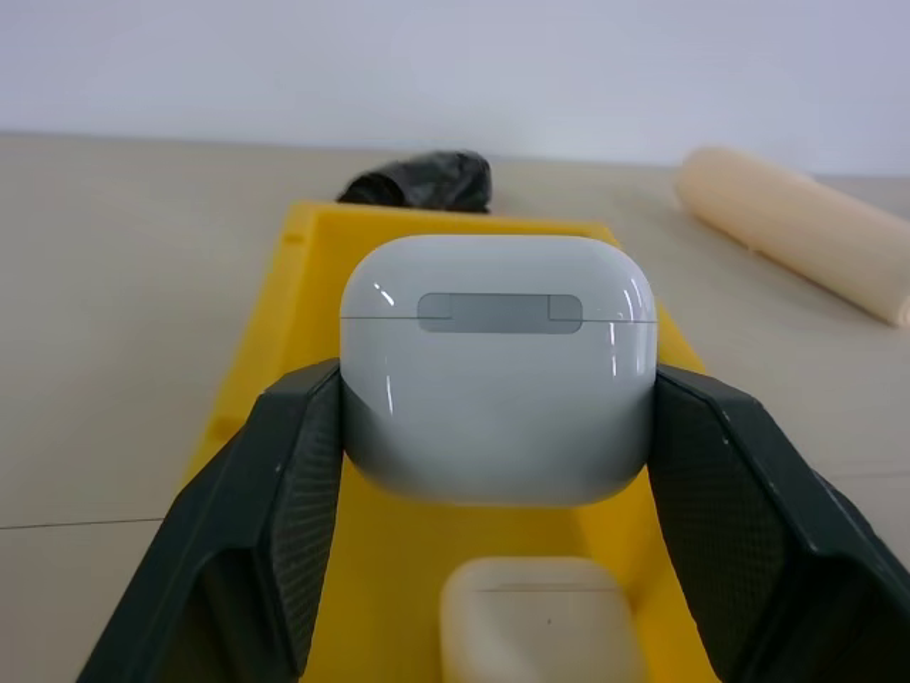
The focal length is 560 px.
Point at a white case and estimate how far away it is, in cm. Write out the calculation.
Position in the image: (498, 363)
Endpoints: (340, 370), (656, 370)
Span in the image = 656 - 340 = 316 px
Physical span ~ 5.0 cm
Depth = focal length * physical span / span in the image = 560 * 5.0 / 316 = 8.9 cm
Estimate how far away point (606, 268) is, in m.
0.088
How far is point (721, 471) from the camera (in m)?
0.068
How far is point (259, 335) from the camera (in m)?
0.168
